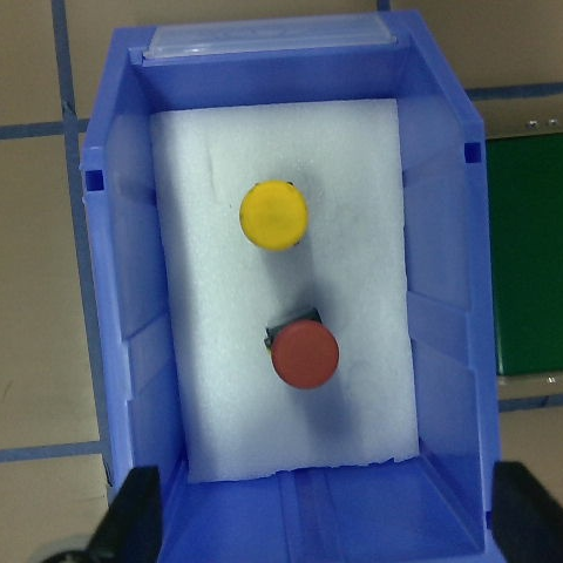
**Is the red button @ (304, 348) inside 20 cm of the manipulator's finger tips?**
Yes

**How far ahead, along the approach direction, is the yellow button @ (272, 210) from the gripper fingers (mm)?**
152 mm

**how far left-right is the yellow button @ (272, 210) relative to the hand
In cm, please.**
Left 1.8 cm

